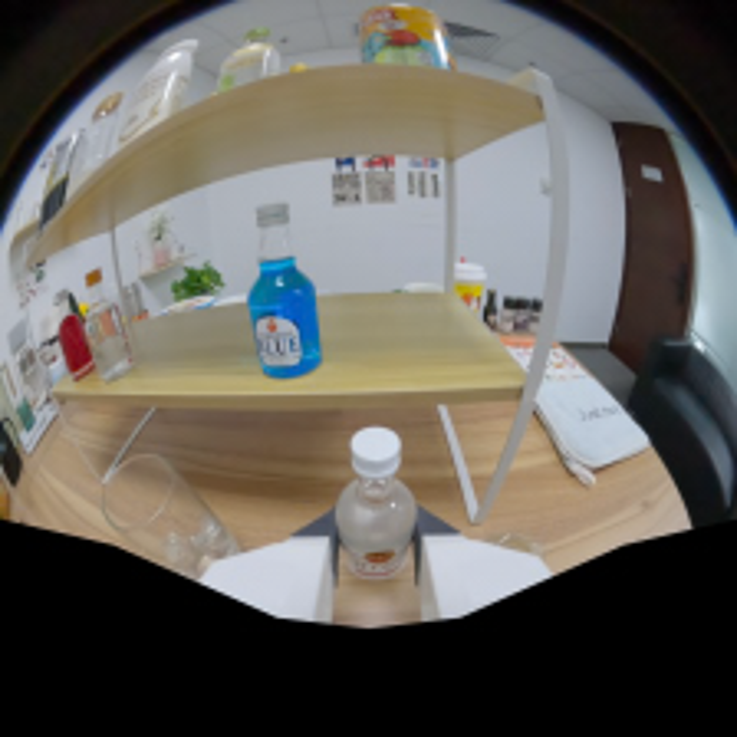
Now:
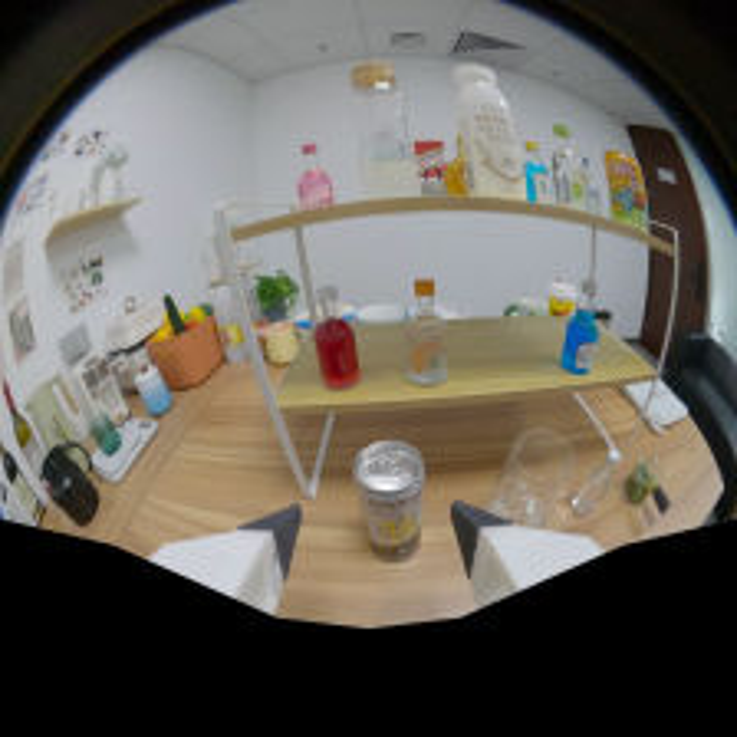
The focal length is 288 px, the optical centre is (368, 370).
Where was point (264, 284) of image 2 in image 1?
[190, 276]
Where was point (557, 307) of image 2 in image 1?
[458, 291]
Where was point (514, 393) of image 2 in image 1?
[158, 398]
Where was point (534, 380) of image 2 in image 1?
[197, 381]
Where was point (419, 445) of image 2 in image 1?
[198, 451]
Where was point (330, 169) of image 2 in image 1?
hidden
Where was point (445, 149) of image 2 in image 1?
hidden
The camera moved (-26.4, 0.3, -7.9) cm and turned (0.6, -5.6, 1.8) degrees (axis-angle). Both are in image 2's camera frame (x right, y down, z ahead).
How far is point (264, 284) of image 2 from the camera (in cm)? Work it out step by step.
Match in image 1: (190, 276)
Lens distortion: too large to triangulate
Estimated depth ≈ 134.8 cm
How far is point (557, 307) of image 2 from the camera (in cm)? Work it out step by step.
Match in image 1: (458, 291)
Lens distortion: too large to triangulate
Estimated depth ≈ 62.4 cm
